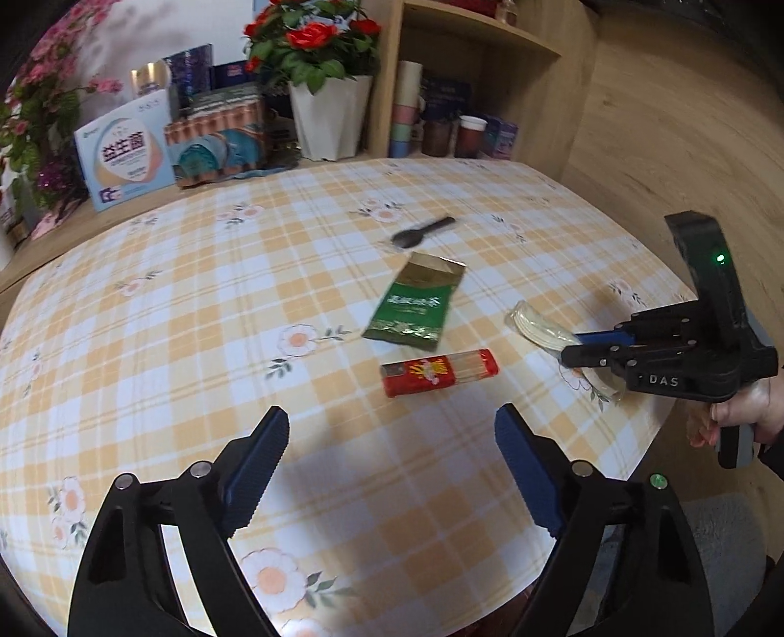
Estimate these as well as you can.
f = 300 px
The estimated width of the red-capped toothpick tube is 2.3 cm.
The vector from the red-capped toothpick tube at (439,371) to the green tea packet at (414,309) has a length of 5.5 cm.
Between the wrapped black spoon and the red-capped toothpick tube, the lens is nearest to the red-capped toothpick tube.
